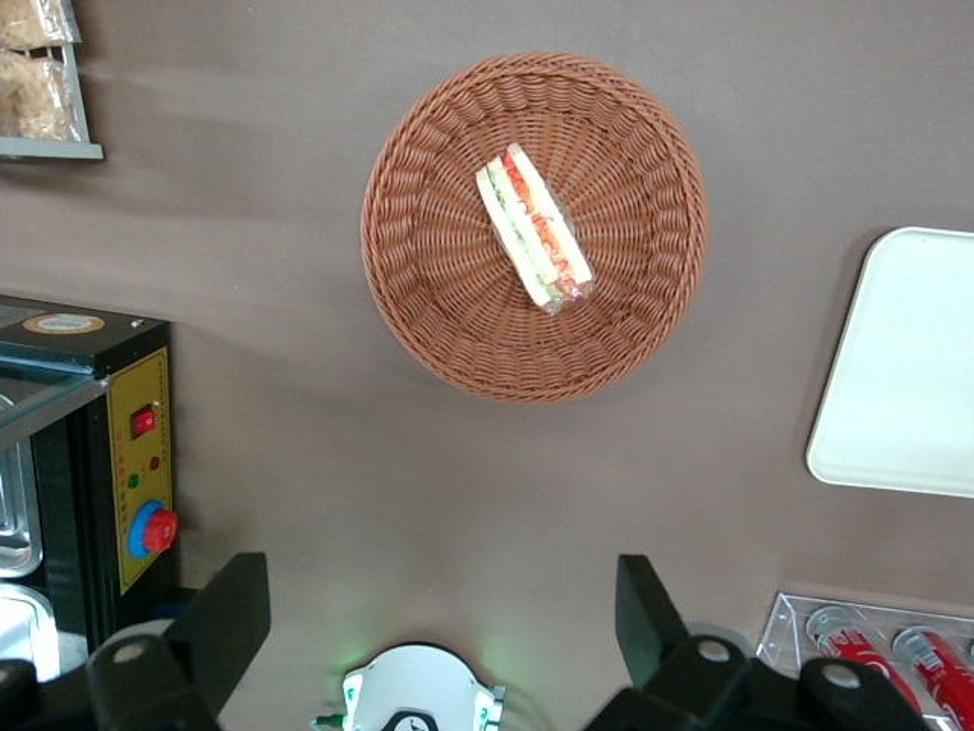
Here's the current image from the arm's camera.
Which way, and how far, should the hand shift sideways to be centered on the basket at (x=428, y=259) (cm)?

Close to 4.4 centimeters to the left.

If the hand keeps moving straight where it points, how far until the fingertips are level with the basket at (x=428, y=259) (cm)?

Still 41.0 centimeters.

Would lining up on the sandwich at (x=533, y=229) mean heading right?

yes

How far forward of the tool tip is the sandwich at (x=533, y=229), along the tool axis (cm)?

Approximately 31.9 centimeters.

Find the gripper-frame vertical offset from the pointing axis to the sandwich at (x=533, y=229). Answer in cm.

Shift 11.3 centimeters up.

